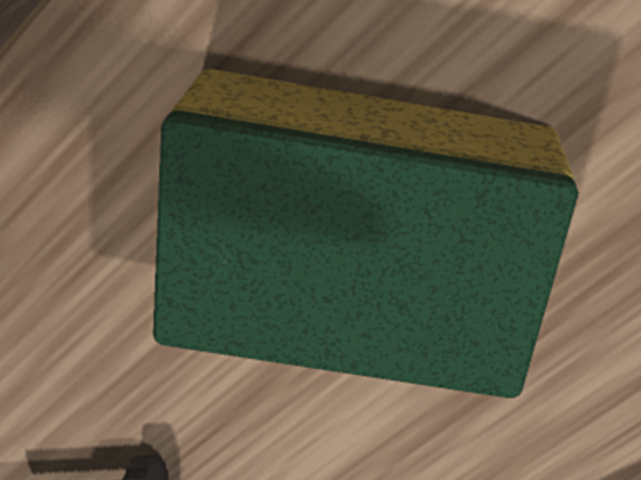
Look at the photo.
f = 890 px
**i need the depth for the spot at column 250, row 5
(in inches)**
~8.7 inches.

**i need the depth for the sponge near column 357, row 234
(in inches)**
~8.0 inches.

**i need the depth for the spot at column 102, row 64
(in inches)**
~9.2 inches.

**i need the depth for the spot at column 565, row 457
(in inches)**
~10.8 inches.

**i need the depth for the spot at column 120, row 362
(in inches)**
~10.9 inches.

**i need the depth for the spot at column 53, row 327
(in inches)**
~10.7 inches.

